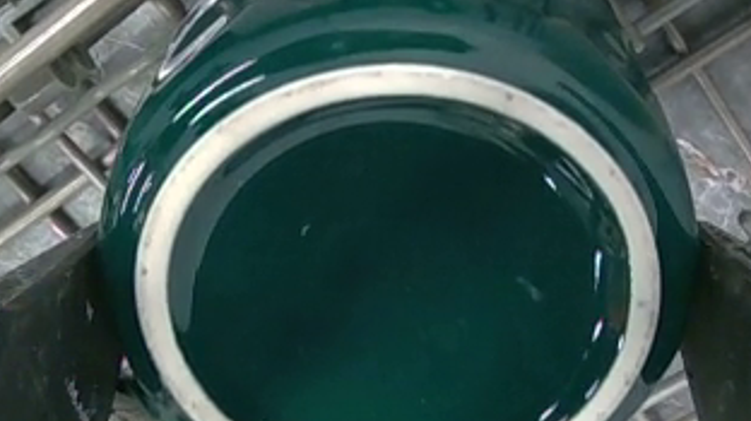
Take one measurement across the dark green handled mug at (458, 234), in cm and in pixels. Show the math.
Actual span ≈ 8.0 cm
Endpoints: (164, 58), (670, 361)
Span in the image = sqrt((670 - 164)^2 + (361 - 58)^2) = 590 px
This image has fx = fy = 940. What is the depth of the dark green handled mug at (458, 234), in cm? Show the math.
Depth = focal length * actual span / span in the image = 940 * 8.0 / 590 = 12.7 cm
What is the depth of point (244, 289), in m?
0.125
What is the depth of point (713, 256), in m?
0.130
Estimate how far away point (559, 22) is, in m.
0.118
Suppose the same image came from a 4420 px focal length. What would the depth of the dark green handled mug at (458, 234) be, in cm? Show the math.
Depth = focal length * actual span / span in the image = 4420 * 8.0 / 590 = 59.9 cm
